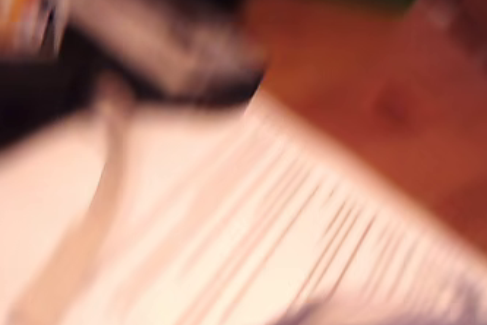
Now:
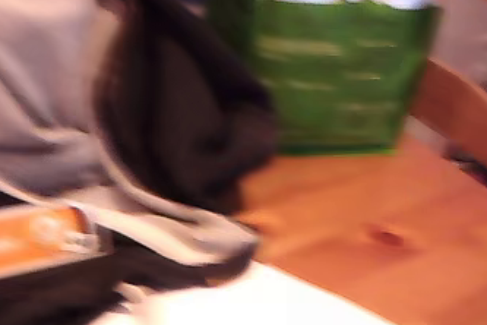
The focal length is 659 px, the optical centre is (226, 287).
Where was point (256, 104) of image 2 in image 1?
out of view
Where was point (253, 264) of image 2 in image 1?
[253, 94]
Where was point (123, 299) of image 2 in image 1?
[94, 101]
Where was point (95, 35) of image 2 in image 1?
out of view
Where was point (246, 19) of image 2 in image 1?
out of view
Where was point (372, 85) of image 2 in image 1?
out of view
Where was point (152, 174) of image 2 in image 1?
out of view
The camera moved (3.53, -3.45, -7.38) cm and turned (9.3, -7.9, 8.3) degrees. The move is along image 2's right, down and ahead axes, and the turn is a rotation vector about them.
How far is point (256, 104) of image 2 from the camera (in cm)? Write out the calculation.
Match in image 1: out of view, so can't triangulate
Depth: about 45.7 cm
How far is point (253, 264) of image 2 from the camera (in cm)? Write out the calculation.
Match in image 1: (253, 94)
Lens distortion: small
With the camera's turn undone = (253, 94) rotated by (-9.3, 7.9, -8.3) degrees = (322, 196)
Shift in x = 322 - 253 = 69 px
Pixels from centre = 322 - 226 = 96 px
Depth = (focal length * move right - pixels from centre * move ahead) / shift = (659 * 3.53 - 96 * (-7.38)) / 69 = (2326.27 - (-708.48)) / 69 = 3034.75 / 69 = 44.0 cm
